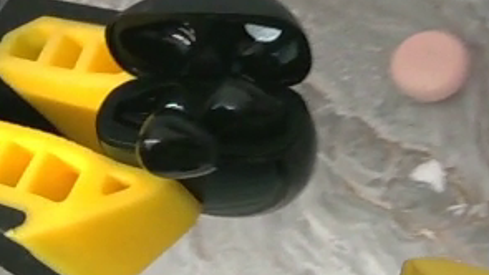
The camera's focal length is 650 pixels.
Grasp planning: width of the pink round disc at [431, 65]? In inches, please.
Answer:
1.9
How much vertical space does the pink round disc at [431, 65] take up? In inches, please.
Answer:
0.8
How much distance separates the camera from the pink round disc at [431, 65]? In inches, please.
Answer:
16.4
